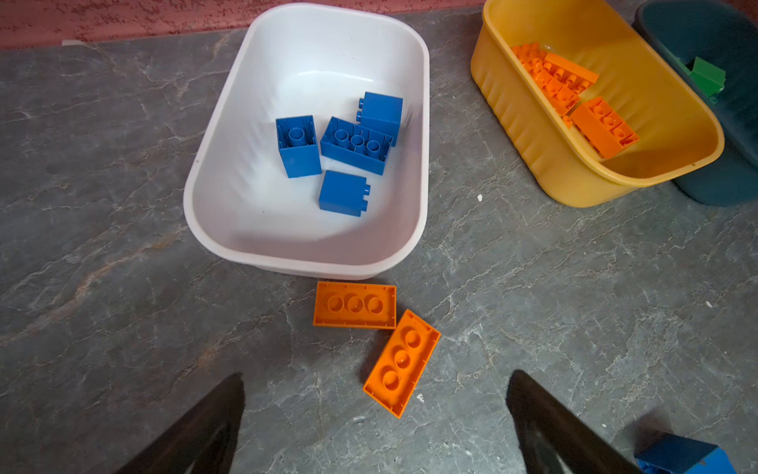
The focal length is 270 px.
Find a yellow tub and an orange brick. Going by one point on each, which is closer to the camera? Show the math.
Yellow tub: pixel (580, 28), depth ≈ 32.9 cm
Orange brick: pixel (604, 127), depth ≈ 29.1 cm
Compare the depths: 29.1 < 32.9
Answer: orange brick
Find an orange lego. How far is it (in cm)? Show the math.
Position in the image: (401, 364)
Opposite edges: (382, 352), (421, 374)
Size in the image = sqrt((421 - 382)^2 + (374 - 352)^2) = 45 px
Physical size ≈ 3.3 cm
Distance from the camera = focal length * physical size / size in the image = 270 * 3.3 / 45 = 19.8 cm
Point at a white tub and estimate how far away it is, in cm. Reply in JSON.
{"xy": [317, 55], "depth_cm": 28.8}
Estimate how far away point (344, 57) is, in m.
0.290
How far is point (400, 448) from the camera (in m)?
0.191
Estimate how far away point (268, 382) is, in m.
0.198
